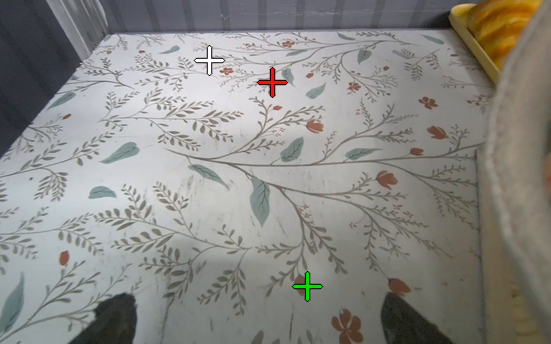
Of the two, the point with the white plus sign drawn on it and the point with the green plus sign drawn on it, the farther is the point with the white plus sign drawn on it.
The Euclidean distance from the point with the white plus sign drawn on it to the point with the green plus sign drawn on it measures 26.1 cm.
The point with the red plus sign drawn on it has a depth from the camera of 27.0 cm.
